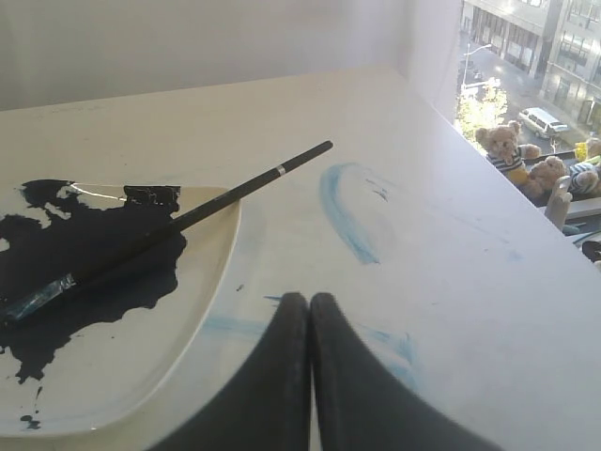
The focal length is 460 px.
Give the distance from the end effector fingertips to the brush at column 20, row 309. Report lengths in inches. 11.8 inches
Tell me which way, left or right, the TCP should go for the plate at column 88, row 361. Left
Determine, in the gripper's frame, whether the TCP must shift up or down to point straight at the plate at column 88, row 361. Down
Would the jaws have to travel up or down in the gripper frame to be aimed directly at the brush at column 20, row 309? Down
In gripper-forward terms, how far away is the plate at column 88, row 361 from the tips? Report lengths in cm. 14.8 centimetres
